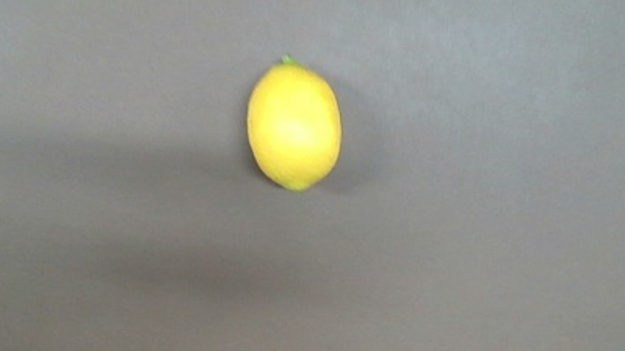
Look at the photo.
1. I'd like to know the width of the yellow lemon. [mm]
60
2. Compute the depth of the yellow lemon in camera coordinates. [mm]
384
